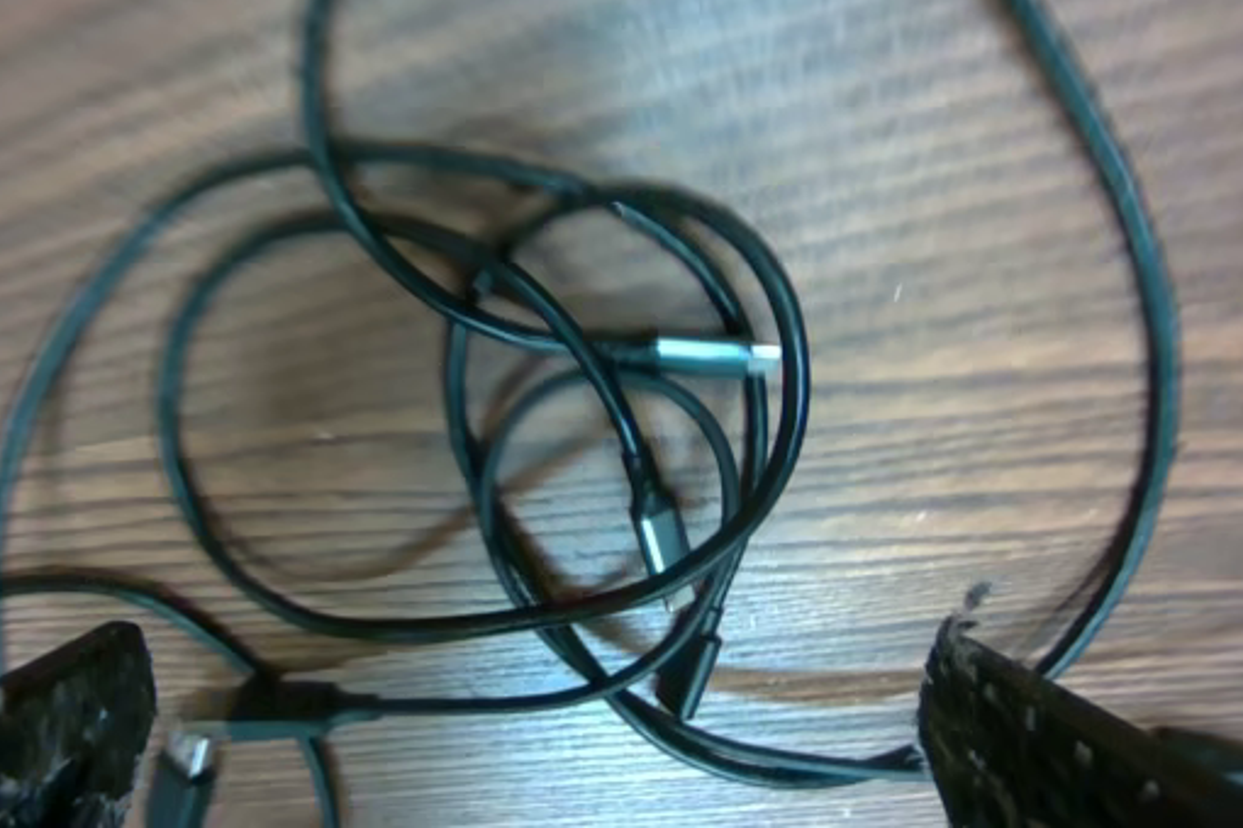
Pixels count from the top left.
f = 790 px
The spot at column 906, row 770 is zero centimetres above the table.
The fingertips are ten centimetres off the table.
